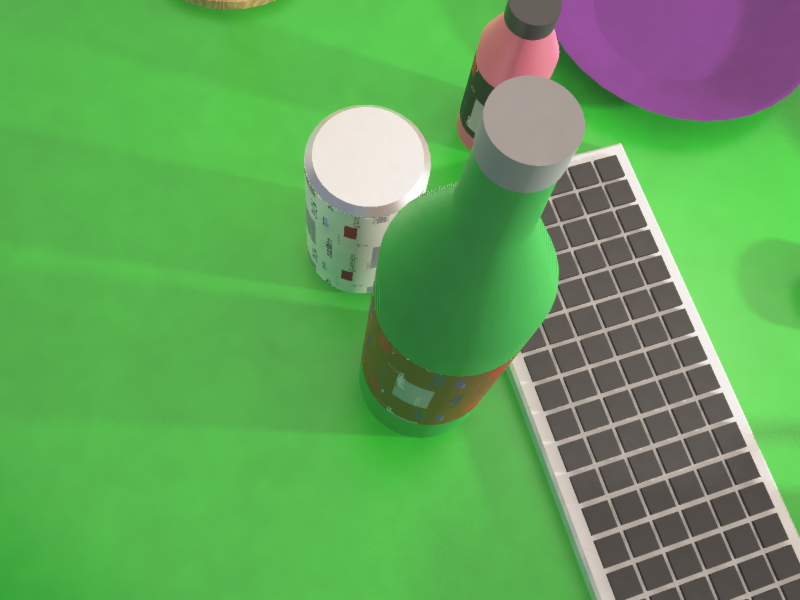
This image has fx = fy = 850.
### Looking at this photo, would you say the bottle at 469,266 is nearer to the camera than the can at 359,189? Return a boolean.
true

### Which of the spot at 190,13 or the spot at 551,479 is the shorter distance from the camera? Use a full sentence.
Depth-wise, of the spot at 190,13 and the spot at 551,479, the nearer is the spot at 551,479.

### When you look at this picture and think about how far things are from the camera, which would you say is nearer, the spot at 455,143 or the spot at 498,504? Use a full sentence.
In the depth comparison of the spot at 455,143 and the spot at 498,504, the closer one is the spot at 498,504.

